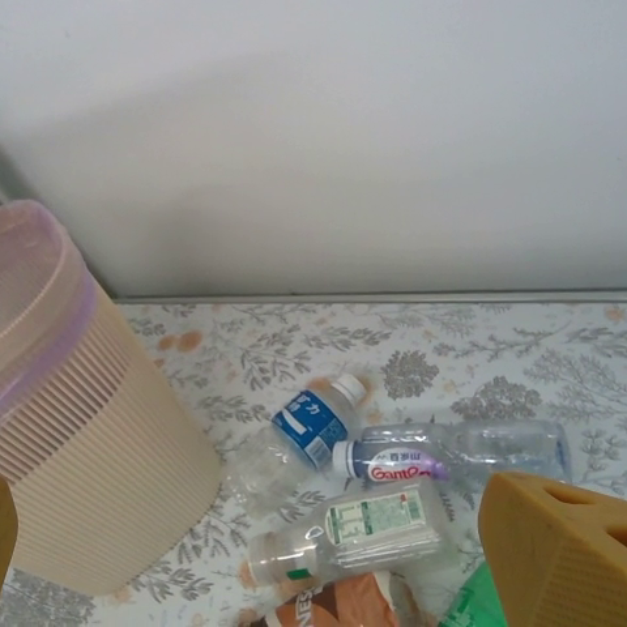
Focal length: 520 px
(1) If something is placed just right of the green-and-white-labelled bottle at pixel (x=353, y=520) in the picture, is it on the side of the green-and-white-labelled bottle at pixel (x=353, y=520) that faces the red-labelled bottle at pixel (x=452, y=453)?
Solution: Yes
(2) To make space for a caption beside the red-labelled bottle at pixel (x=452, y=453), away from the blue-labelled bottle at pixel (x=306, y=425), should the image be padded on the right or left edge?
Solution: Right
